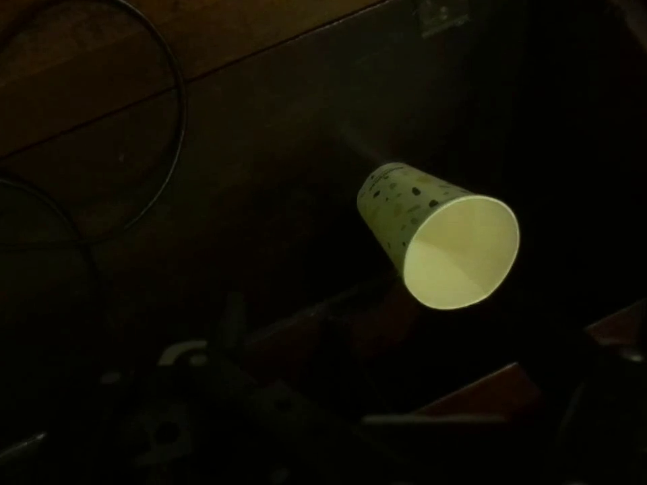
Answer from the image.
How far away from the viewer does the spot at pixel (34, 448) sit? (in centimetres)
41.0 cm.
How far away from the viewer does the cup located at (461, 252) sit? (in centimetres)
37.3 cm.
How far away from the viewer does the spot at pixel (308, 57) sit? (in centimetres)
35.7 cm.
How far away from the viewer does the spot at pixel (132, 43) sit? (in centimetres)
31.2 cm.
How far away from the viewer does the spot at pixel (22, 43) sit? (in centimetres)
29.0 cm.
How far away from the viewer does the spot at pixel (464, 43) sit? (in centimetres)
39.7 cm.
